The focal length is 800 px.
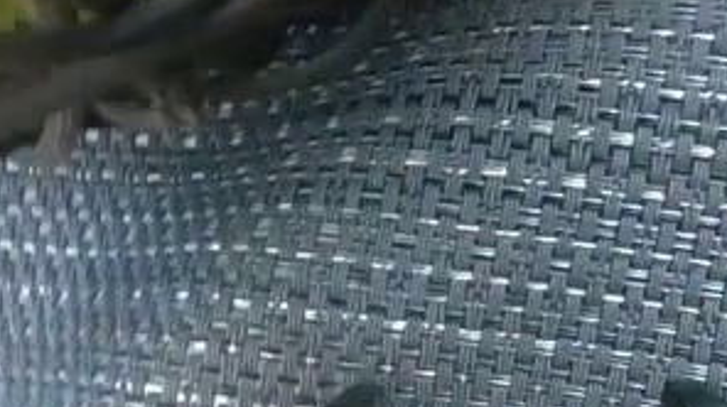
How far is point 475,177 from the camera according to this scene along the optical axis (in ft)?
0.390

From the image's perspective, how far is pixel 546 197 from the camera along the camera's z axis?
11.5 centimetres

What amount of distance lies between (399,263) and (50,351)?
0.202ft

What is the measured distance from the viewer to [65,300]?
0.137 metres

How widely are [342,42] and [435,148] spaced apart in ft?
0.076

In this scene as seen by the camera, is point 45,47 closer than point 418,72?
Yes

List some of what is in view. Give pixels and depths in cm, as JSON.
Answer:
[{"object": "wave", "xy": [413, 153], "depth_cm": 12.2}]

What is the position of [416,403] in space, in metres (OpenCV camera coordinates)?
(0.008, 0.030, 0.114)

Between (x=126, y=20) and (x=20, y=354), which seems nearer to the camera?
(x=126, y=20)

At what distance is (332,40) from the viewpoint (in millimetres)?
129

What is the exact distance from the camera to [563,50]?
0.393 feet

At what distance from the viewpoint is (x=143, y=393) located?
0.129 metres

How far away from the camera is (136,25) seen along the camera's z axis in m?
0.106

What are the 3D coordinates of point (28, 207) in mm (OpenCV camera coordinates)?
(-55, 1, 140)

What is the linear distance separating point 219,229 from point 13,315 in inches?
1.55

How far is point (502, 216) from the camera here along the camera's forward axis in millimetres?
116

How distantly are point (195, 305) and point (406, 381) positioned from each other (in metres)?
0.037
